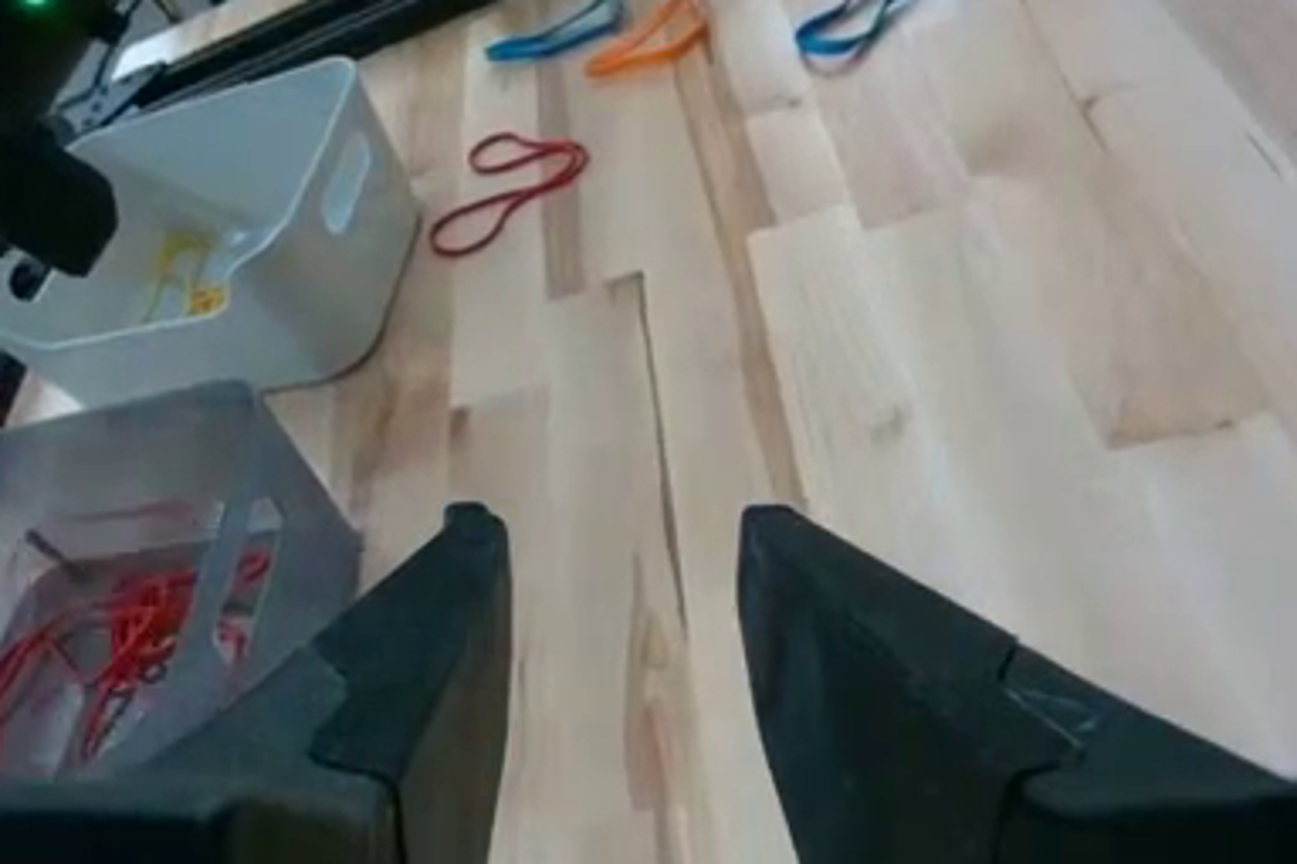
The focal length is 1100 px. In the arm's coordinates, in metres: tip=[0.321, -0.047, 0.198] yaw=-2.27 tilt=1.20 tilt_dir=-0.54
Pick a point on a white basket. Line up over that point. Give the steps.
White basket: pixel (235, 286)
Going straight down, the gripper lands: below the image
Error right in the image ≈ -0.193 m
Error up in the image ≈ 0.276 m
Image right, in the arm's axes = (cos(yaw), sin(yaw)) = (cos(-2.27), sin(-2.27)) = (-0.644, -0.765)
Image up, in the arm's axes = (-sin(yaw), cos(yaw)) = (0.765, -0.644)
Move = error right × image right + error up × image up = -0.193 × (-0.644, -0.765) + 0.276 × (0.765, -0.644) = (0.335, -0.030) m
New position = tip + move = (0.321, -0.047) + (0.335, -0.030) = (0.656, -0.077) m
Length of the move = √(0.335² + (-0.030)²) = 0.336 m
Lined up to begin with (within 0.02 m)? 0.336 ≥ 0.02, so no
